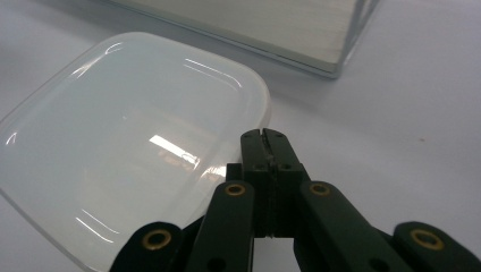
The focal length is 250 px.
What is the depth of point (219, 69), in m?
0.21
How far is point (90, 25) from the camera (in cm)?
28.6
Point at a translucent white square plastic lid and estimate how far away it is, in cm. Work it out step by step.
Location: (119, 138)
Endpoints: (35, 226), (225, 59)
Size in pixels = sqrt((225 - 35)^2 + (226 - 59)^2) = 253 px
Actual size: about 18.6 cm
Distance = focal length * actual size / size in pixels = 250 * 18.6 / 253 = 18.4 cm
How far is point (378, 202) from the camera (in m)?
0.15
